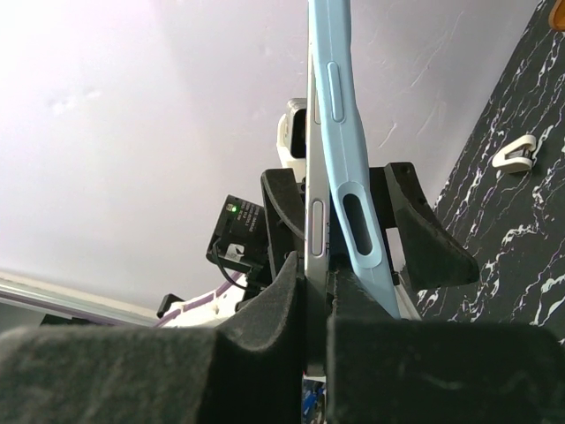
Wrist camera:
From the image, the width of the white clip at 520,152 is estimated at 0.053 metres.
Of the two, the white clip at 520,152 and the blue case at 346,150, the farther is the white clip.
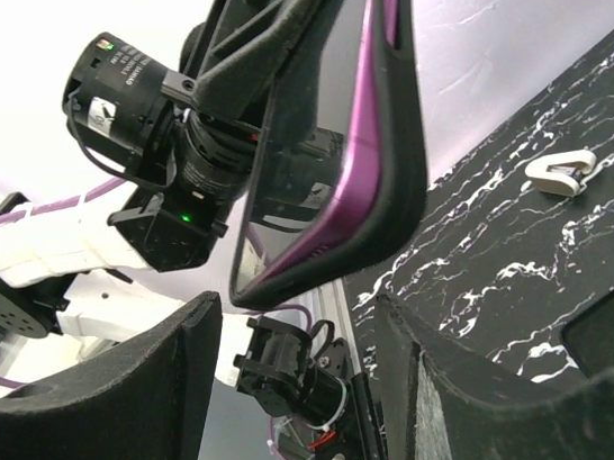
Of the two, the white clip at 560,170 and the case at 396,182, the farther is the white clip.
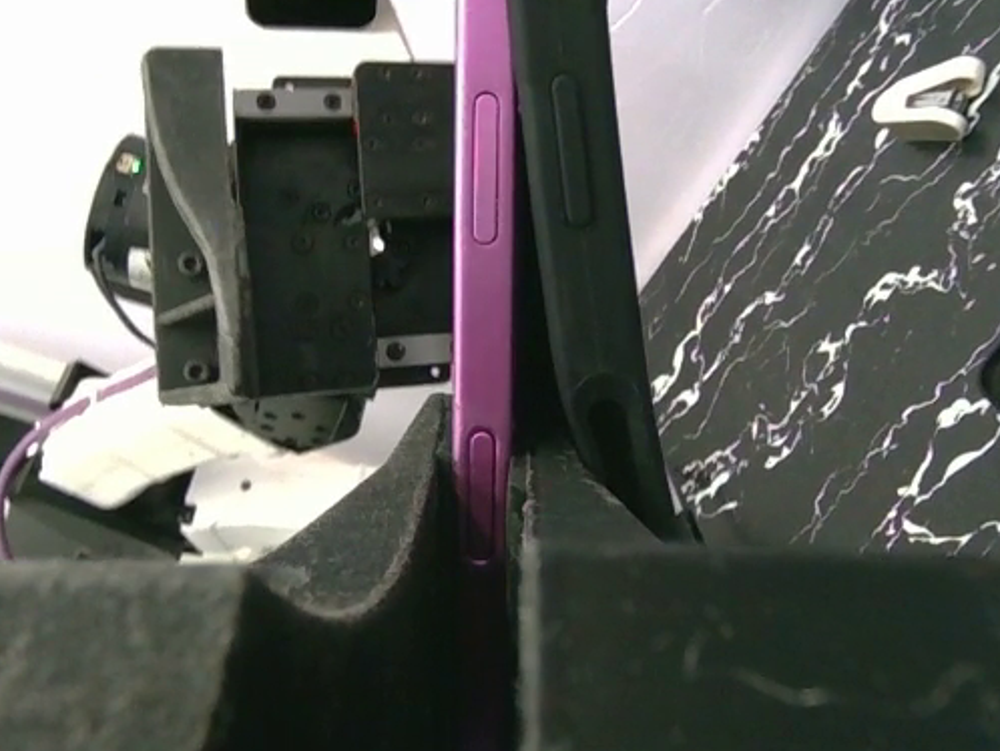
Of the two, the purple phone at 484,223 and the white clip at 926,97, the farther is the white clip.
